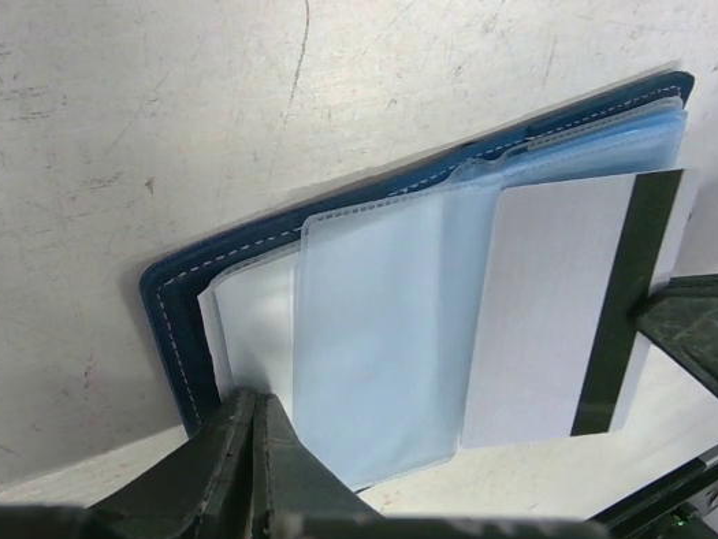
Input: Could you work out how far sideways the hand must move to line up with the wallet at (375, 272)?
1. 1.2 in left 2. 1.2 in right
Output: 2. 1.2 in right
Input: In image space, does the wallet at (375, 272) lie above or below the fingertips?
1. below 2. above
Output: 2. above
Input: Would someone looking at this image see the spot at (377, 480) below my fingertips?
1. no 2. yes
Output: 2. yes
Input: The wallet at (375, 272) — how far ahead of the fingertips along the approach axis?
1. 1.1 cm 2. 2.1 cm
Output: 2. 2.1 cm
